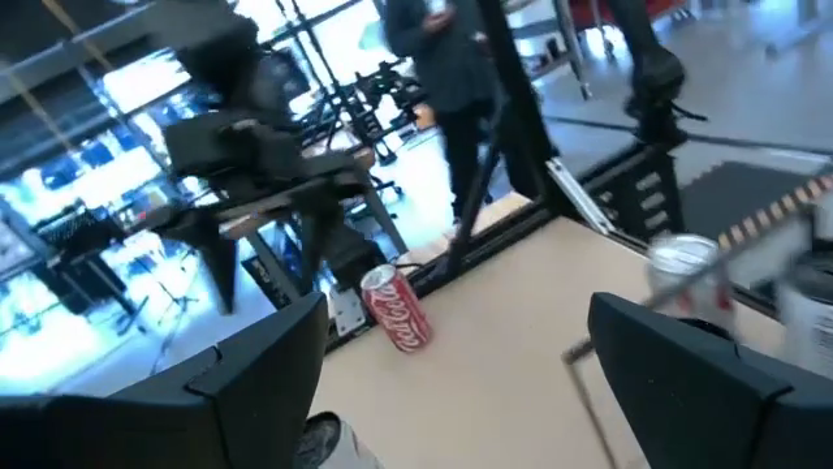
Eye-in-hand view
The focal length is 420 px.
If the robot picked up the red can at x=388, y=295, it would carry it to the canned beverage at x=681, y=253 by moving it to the right in the frame.
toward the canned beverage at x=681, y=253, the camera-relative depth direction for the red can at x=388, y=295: closer
